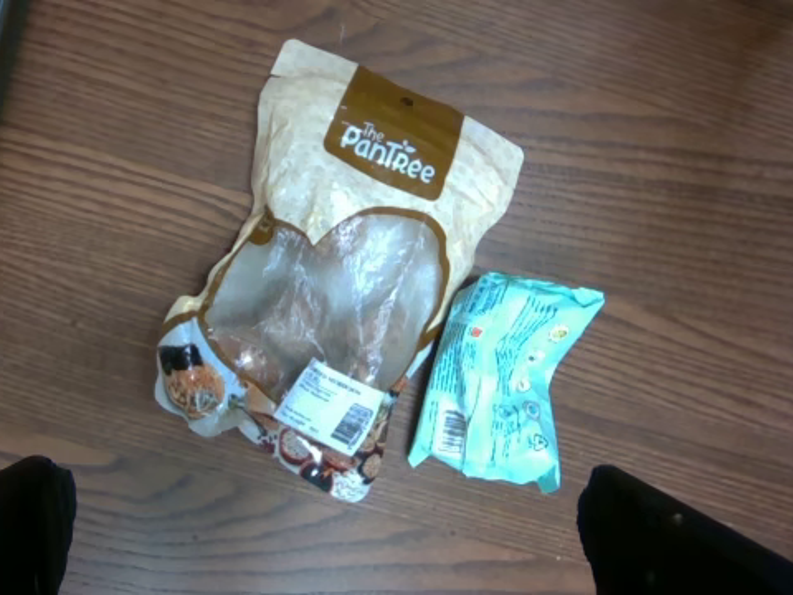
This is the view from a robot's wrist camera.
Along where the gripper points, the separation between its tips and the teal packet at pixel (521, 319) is 0.181 m.
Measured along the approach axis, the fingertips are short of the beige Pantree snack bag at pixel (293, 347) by 0.166 m.
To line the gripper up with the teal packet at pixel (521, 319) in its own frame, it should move 0.106 m right and 0.064 m down.
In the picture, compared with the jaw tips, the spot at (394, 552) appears lower.
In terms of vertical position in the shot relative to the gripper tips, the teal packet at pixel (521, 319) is further up.
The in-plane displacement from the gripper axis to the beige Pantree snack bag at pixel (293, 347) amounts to 0.014 m left and 0.072 m down.
